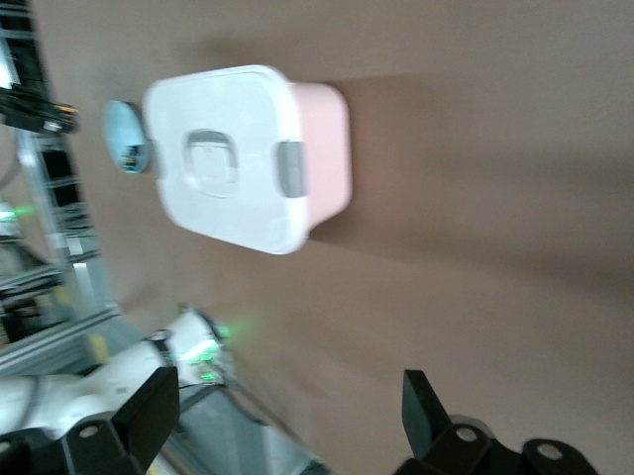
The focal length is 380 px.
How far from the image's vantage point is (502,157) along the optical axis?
1.428 feet

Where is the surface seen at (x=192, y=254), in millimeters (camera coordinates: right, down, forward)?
(-324, 40, 979)

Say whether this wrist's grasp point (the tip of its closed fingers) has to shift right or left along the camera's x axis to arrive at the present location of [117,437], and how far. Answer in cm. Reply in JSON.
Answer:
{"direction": "left", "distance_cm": 4.6}

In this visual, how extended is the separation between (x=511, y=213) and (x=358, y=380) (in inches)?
16.83

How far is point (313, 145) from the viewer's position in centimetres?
47.5

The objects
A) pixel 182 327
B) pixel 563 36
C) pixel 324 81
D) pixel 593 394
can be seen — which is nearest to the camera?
pixel 563 36

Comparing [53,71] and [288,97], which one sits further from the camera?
[53,71]

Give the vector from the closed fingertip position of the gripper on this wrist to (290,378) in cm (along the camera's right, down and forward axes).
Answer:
(-5.4, 25.5, 70.0)

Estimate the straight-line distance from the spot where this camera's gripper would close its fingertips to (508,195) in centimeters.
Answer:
37.9

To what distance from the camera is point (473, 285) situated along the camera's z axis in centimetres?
50.8

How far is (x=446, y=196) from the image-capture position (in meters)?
0.493

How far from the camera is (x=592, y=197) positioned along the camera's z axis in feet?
1.285

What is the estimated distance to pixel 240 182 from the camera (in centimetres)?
51.5

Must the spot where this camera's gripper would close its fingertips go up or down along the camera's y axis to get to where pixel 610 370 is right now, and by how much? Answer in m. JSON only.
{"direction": "down", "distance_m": 0.089}

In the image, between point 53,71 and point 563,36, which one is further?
point 53,71

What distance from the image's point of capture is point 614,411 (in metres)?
0.441

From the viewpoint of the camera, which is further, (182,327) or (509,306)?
(182,327)

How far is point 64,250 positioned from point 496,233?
2.233m

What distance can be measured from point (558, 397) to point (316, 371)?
1.458 ft

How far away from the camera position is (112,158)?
1118mm

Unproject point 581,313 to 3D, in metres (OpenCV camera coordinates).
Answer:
(0.298, 0.084, 0.432)

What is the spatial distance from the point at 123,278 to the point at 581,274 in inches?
54.37

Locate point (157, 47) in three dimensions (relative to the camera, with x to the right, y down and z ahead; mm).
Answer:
(-344, -405, 804)

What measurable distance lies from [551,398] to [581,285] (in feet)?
0.537

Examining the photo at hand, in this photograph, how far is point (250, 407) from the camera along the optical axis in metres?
1.035

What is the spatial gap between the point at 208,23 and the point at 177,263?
617mm

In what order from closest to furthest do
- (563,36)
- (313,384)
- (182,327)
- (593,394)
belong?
(563,36), (593,394), (313,384), (182,327)
